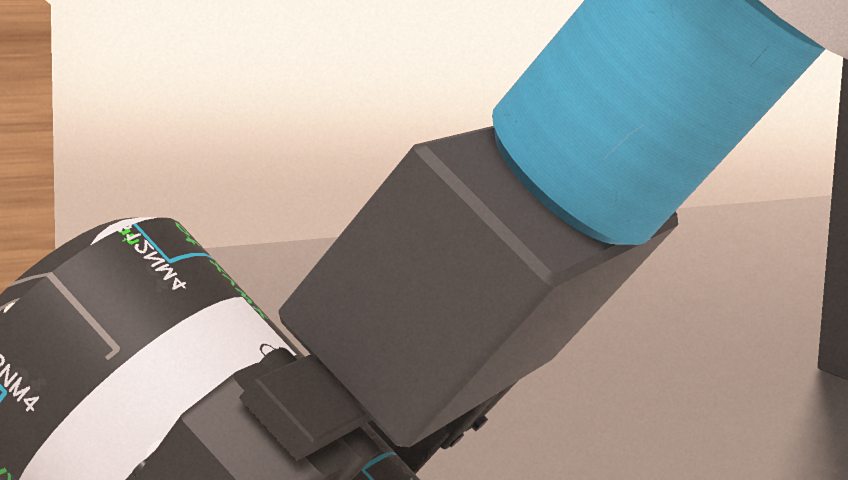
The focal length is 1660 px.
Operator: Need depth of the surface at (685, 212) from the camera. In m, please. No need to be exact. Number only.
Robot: 5.33
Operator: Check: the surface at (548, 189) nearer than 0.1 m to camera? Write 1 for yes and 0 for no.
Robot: 0
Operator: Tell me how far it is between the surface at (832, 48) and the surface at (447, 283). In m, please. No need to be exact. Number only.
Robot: 0.08
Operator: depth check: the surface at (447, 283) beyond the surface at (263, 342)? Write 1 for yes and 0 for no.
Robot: 0
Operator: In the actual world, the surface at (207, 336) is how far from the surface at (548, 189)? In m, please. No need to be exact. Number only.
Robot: 0.09
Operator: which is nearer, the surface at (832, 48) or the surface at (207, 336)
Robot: surface at (832, 48)
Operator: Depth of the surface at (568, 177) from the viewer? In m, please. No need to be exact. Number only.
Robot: 0.31
